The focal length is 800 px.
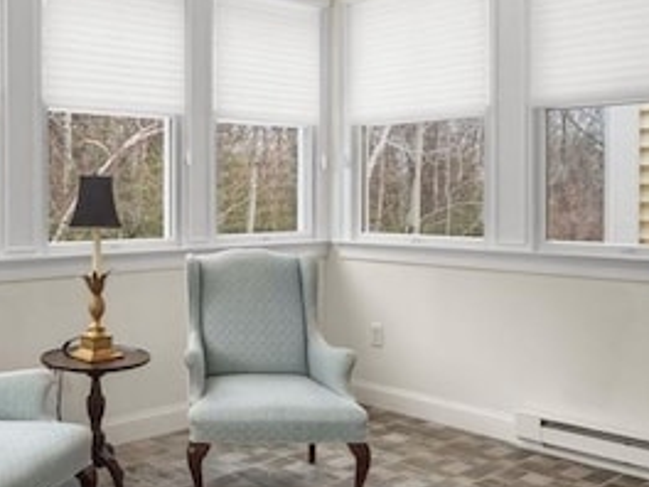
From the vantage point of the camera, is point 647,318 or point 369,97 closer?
point 647,318

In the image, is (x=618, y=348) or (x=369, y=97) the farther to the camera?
(x=369, y=97)

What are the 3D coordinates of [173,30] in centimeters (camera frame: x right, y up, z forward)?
(-83, 117, 430)

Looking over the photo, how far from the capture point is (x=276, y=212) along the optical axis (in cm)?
510

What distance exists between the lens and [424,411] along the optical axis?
4846 mm

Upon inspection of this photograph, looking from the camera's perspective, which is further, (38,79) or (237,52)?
(237,52)

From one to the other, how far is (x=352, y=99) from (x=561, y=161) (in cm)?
133

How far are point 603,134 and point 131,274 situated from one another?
8.03ft

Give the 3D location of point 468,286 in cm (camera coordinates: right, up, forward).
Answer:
(74, -23, 468)

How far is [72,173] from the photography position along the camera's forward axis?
12.9 ft

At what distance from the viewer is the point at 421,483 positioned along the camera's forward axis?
382 cm

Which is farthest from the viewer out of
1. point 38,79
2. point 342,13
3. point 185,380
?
point 342,13

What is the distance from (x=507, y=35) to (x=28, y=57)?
2504mm

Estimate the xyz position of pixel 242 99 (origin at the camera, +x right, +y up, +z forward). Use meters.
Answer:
(-0.50, 0.85, 4.73)

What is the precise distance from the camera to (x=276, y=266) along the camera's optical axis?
3.95 metres

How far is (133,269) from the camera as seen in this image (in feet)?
13.4

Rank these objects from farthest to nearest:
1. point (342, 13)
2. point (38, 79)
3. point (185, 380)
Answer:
point (342, 13), point (185, 380), point (38, 79)

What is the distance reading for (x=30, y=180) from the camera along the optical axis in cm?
363

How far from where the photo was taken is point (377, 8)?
5.04 metres

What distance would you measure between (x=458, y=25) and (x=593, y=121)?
904 mm

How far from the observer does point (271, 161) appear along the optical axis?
506 centimetres

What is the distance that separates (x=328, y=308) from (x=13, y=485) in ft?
10.0

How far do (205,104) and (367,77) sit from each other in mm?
1131
